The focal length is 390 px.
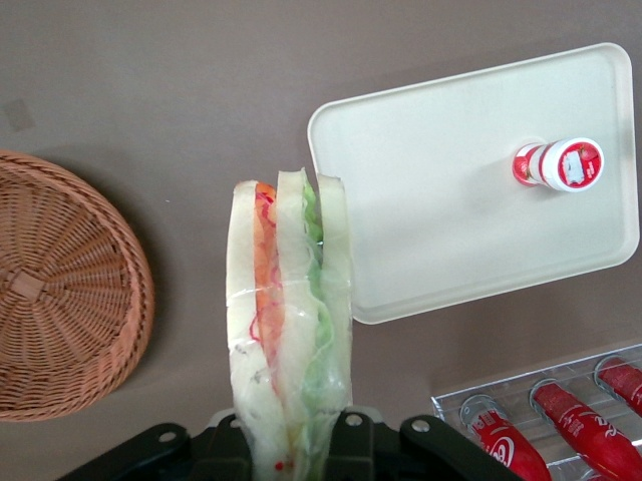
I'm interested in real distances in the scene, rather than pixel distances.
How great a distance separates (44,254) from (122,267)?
0.273 feet

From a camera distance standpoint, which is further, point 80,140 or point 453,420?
point 453,420

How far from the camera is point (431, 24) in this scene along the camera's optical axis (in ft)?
1.386

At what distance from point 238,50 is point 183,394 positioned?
1.356ft

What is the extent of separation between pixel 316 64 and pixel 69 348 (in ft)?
1.415

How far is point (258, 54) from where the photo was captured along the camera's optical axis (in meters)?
0.417

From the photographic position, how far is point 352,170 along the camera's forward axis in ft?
1.458

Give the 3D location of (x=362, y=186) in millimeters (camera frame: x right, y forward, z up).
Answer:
(44, 449, 69)

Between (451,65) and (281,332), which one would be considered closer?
(281,332)

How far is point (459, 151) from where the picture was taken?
0.449 metres

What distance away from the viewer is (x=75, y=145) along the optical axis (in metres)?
0.423

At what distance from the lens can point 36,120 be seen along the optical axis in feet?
1.363

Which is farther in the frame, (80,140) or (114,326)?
(114,326)

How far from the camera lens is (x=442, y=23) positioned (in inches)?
16.66

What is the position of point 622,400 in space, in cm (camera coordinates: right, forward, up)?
(37.6, 48.8, -19.4)

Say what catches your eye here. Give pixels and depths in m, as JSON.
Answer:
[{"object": "cream tray", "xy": [441, 200], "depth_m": 0.459}, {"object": "reddish-brown wicker basket", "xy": [60, 302], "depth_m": 0.440}, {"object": "small red-and-white cup", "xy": [559, 165], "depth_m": 0.389}, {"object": "sandwich", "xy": [289, 321], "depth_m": 0.127}]

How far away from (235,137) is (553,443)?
0.557 meters

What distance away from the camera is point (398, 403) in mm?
513
